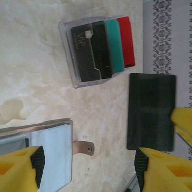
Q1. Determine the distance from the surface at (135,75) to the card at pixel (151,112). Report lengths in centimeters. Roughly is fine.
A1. 4 centimeters

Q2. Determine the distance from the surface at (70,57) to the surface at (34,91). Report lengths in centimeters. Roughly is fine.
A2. 9 centimeters

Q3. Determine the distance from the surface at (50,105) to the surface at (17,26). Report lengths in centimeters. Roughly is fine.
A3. 11 centimeters

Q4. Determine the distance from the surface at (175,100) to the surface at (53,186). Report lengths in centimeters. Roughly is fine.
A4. 20 centimeters

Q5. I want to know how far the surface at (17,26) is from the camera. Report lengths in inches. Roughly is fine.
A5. 7 inches

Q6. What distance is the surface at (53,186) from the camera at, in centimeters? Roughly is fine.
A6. 22 centimeters

